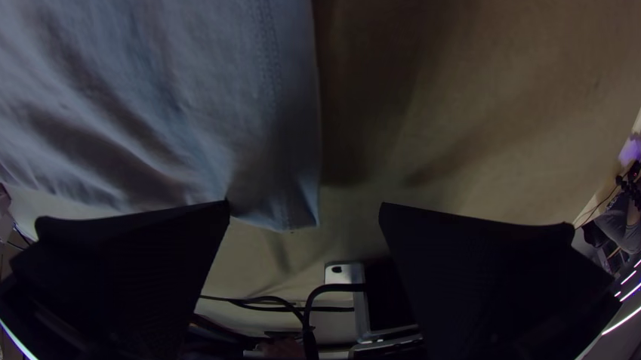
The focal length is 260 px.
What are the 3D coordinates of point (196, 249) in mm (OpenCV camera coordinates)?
(-42, 25, 81)

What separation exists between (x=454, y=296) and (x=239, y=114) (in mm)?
94

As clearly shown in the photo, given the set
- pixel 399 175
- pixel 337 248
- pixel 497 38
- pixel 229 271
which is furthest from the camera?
pixel 229 271

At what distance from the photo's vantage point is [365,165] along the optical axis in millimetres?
113

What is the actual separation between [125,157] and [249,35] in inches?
3.49

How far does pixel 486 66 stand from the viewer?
7.7 cm

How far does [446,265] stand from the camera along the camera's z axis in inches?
2.73

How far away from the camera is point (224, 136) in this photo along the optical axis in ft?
0.308

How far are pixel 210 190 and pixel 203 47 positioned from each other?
0.064 meters

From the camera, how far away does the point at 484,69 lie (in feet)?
0.257

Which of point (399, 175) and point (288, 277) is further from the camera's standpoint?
point (288, 277)

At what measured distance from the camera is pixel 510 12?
0.197 feet

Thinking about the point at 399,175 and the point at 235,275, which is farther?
the point at 235,275

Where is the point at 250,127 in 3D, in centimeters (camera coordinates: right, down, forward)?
(-2.6, -1.9, 9.2)

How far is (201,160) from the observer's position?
0.105m

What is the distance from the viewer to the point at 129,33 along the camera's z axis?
0.198ft

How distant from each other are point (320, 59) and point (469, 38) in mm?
54

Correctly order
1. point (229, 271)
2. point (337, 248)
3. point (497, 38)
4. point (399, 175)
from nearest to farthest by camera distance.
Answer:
point (497, 38) < point (399, 175) < point (337, 248) < point (229, 271)

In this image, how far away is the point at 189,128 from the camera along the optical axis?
91 millimetres

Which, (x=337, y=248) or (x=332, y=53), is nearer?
(x=332, y=53)

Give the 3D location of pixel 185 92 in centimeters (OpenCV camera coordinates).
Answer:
(-4.8, -3.0, 8.0)

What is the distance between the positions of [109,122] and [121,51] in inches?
1.45
